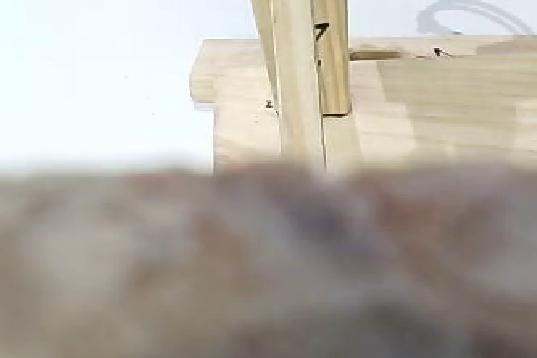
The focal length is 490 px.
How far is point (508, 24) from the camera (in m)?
0.309
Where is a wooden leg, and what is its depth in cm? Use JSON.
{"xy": [297, 100], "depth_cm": 16.7}
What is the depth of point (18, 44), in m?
0.301
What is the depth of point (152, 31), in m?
0.306
